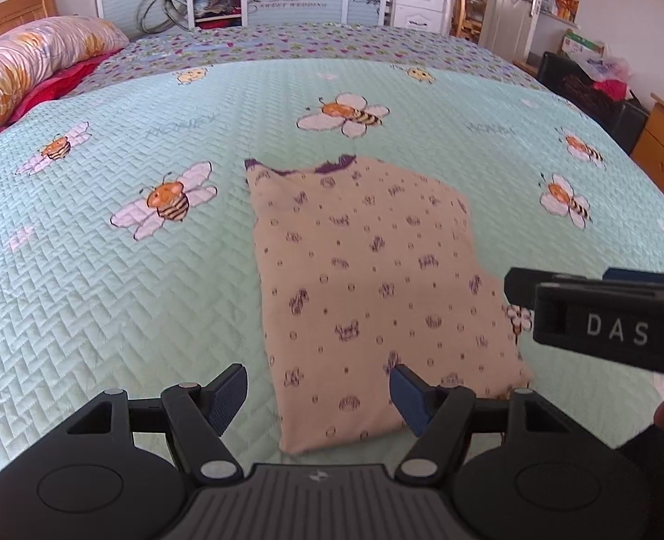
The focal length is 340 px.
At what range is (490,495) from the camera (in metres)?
0.05

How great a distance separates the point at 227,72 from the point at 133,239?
1.887ft

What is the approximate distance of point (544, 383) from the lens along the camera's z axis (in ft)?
0.79

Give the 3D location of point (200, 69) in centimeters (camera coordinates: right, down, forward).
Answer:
(-32.4, -51.0, 70.4)

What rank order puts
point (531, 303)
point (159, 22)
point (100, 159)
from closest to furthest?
point (531, 303) < point (100, 159) < point (159, 22)

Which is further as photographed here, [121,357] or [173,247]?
[173,247]

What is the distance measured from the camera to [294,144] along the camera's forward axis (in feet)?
1.49

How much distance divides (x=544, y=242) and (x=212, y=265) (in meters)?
0.38

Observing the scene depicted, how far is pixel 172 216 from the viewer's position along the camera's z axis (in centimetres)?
34.7

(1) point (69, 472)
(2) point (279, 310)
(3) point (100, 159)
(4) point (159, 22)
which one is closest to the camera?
(1) point (69, 472)

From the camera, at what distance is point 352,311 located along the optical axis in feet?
0.84

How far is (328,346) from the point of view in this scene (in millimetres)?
241

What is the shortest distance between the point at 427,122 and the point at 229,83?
421mm

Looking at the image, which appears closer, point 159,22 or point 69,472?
point 69,472

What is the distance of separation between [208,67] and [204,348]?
0.78 meters

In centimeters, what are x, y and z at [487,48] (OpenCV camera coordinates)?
(147.8, -210.5, 246.2)

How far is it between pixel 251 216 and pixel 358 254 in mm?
133

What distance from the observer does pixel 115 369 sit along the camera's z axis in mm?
226

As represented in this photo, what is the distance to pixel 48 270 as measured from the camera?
28.6 centimetres

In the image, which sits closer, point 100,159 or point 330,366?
point 330,366

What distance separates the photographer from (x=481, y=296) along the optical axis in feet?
0.89

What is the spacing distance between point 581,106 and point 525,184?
1502mm

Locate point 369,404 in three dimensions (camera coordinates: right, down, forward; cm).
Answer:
(2.6, 9.1, 21.9)
